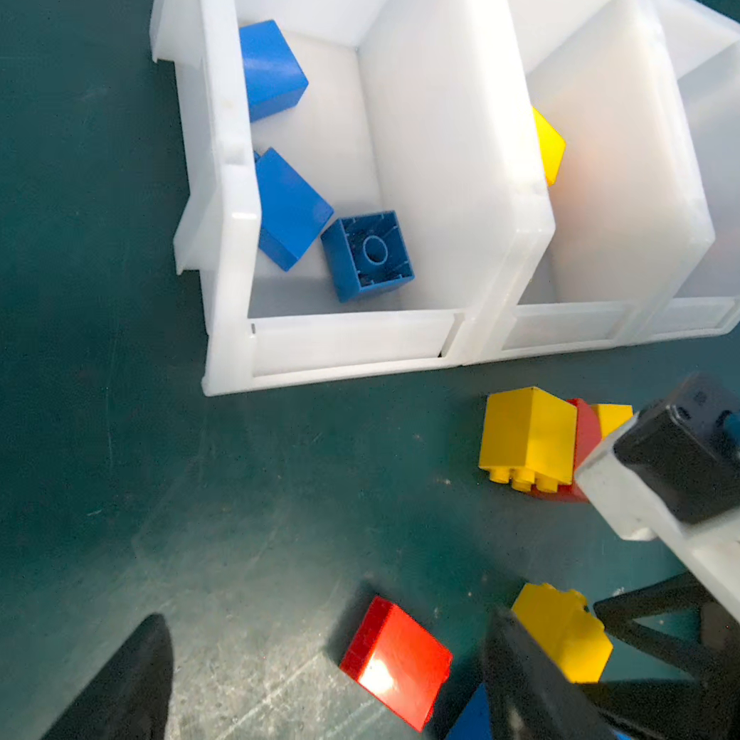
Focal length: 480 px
The blue lego at (275, 80) is the target. Which way does the red lego at (399, 661) have to move in the image to reach it, right or left?
[1] right
[2] left
Answer: 2
Compared to the red lego at (399, 661), is the blue lego at (275, 80) down or up on screen?
[1] down
[2] up
Answer: 2
Is the red lego at (399, 661) less wide than 20 millimetres?
[1] Yes
[2] No
Answer: 2
